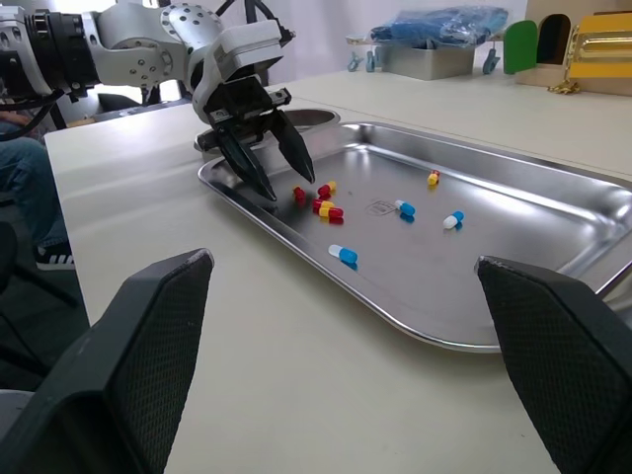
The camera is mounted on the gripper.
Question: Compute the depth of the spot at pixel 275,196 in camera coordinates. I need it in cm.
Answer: about 32.2cm

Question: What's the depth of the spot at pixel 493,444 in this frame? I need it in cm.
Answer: about 13.7cm

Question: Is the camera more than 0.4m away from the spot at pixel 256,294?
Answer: no

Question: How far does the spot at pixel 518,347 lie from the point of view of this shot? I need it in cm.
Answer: about 8.4cm

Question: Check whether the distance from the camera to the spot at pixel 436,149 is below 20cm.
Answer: no

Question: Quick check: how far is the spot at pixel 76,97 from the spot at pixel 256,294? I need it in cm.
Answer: about 27.5cm

